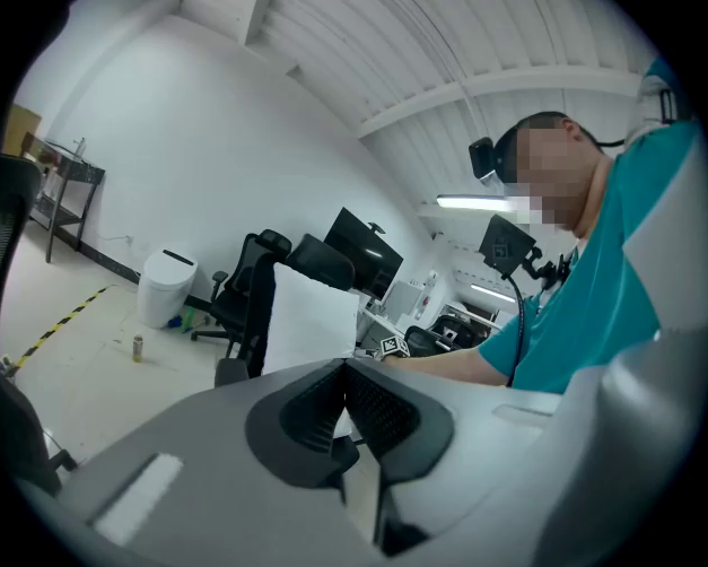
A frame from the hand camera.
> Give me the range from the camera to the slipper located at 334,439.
No slipper visible.
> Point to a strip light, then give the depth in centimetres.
469,202, 161 centimetres
